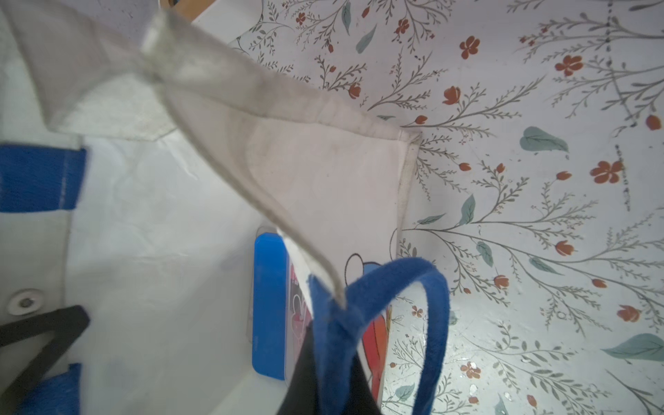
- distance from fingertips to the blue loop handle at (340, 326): 24 millimetres
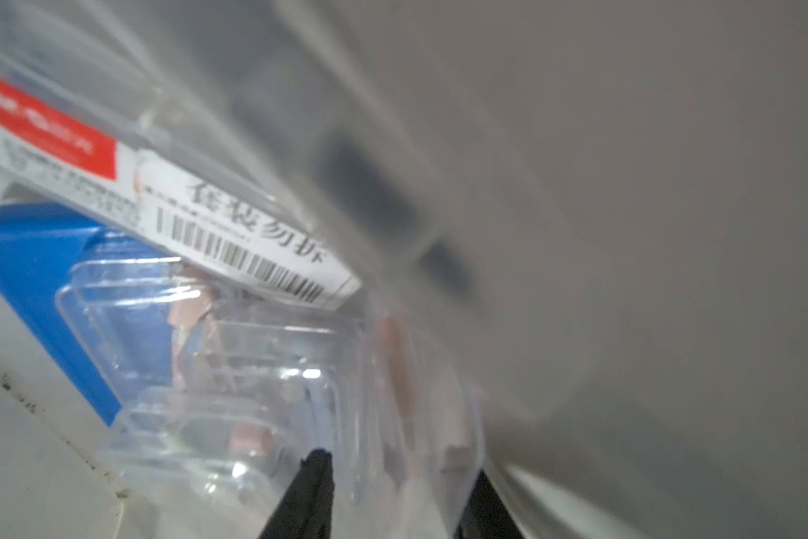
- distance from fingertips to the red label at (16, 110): 104 millimetres
